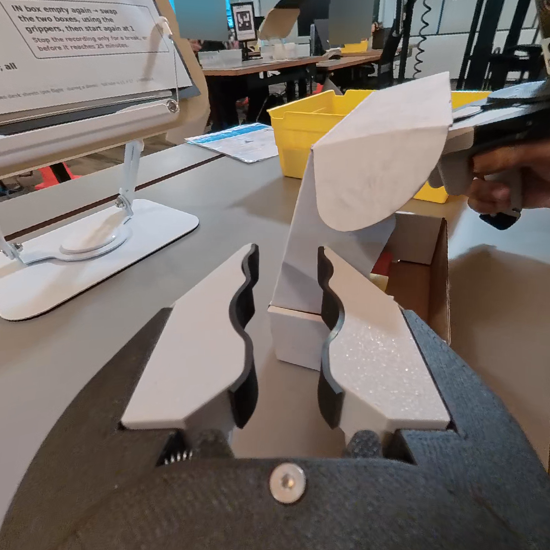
Q: Find the real distance, not the image one, between the surface at x=375, y=275 and the surface at x=130, y=400. Give it in mm.
A: 202 mm
Q: How far would I have to move to get from the surface at x=194, y=398 to the surface at x=84, y=260 in a straight line, in mm?
A: 351 mm
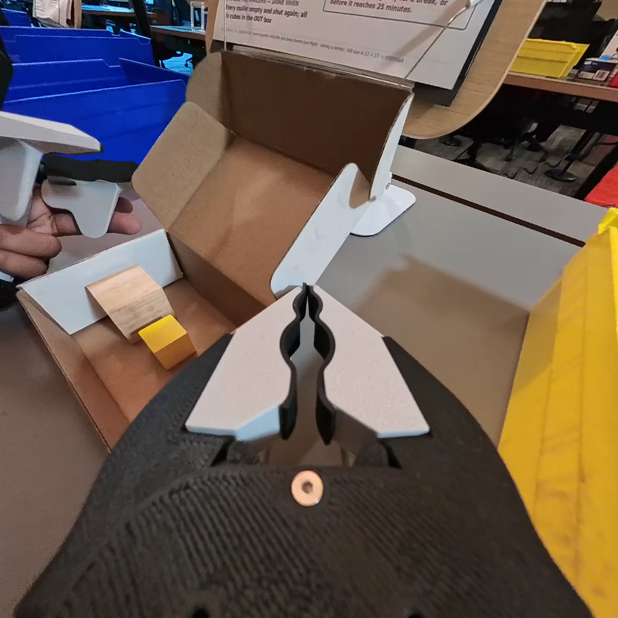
Q: Find the real distance, not the image one, between the surface at x=300, y=372 and the surface at x=595, y=519. Give it in mm.
A: 157 mm
Q: How far would I have to move to get from the surface at x=366, y=9 to the surface at x=523, y=328 in a straight line, in mm?
A: 311 mm
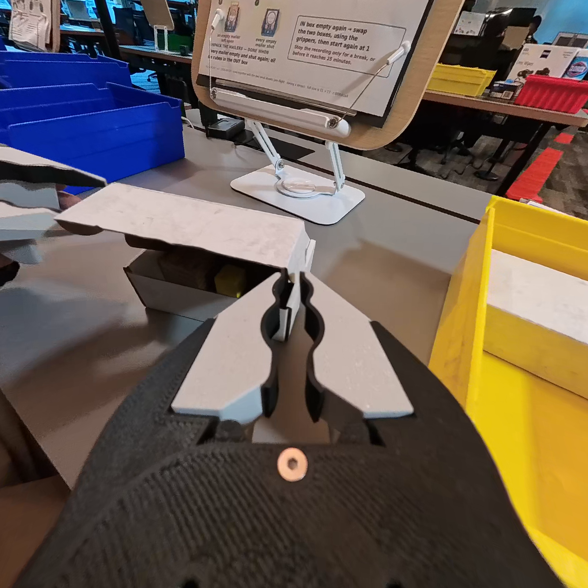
Q: Find the real distance, not the image one, between the surface at x=356, y=91 and the surface at x=145, y=81. Give it in mm.
A: 5128 mm
Q: How far would I have to move to get from the surface at x=557, y=383 to the surface at x=260, y=323 in a straight line, in mm?
A: 295 mm
